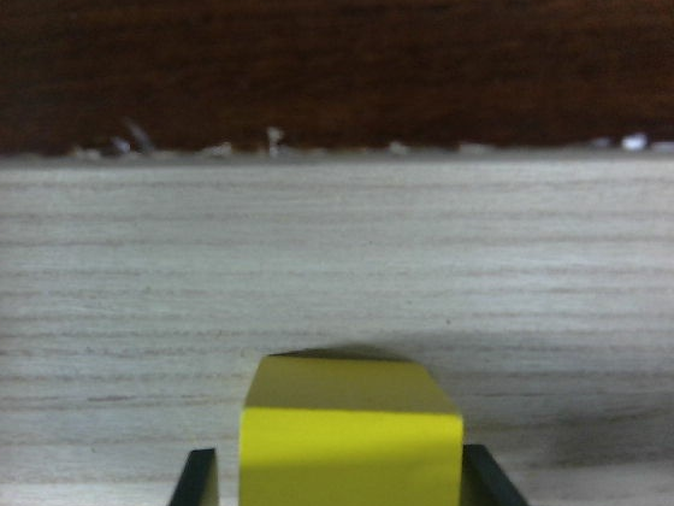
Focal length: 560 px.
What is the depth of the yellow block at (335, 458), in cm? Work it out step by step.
Actual span ≈ 4.7 cm
Opposite edges: (241, 457), (460, 461)
Apparent span = √((460 - 241)² + (461 - 457)²) = 219 px
Distance from the camera = focal length × actual span / apparent span = 560 × 4.7 / 219 = 12.0 cm
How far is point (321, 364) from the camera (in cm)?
16.5
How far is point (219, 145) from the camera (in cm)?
8.3
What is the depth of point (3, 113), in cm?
8.4
